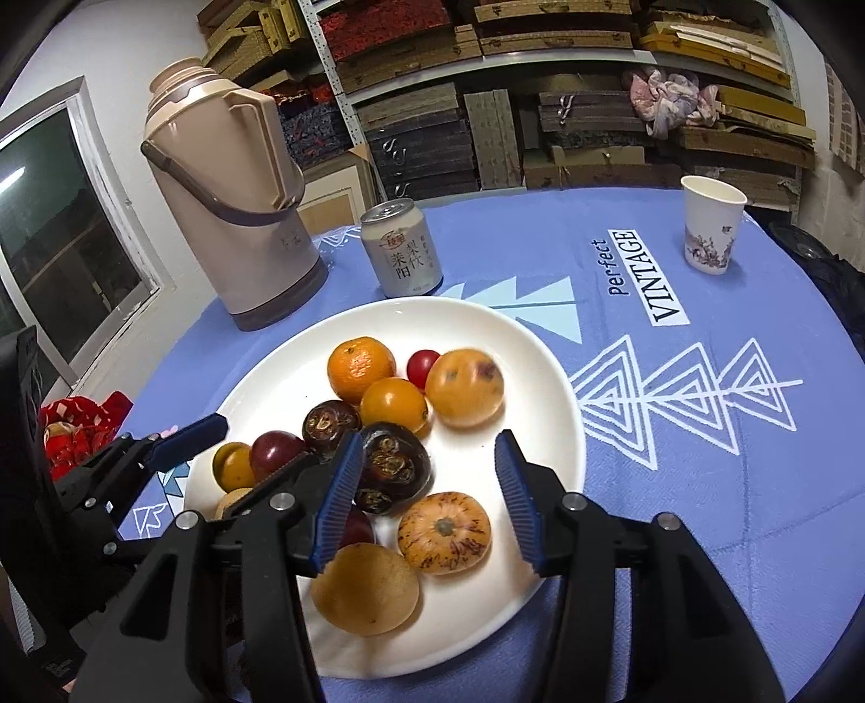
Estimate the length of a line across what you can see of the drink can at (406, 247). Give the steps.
Actual size: about 6.0 cm
Endpoints: (370, 260), (431, 239)
Size in pixels = sqrt((431 - 370)^2 + (260 - 239)^2) = 65 px
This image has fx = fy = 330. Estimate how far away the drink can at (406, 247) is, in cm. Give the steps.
Distance = focal length * actual size / size in pixels = 330 * 6.0 / 65 = 30.5 cm
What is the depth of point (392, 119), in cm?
101.8
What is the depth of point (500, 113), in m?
0.92
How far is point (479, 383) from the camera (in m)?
0.17
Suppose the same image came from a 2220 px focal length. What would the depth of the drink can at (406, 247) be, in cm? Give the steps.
Distance = focal length * actual size / size in pixels = 2220 * 6.0 / 65 = 204.9 cm
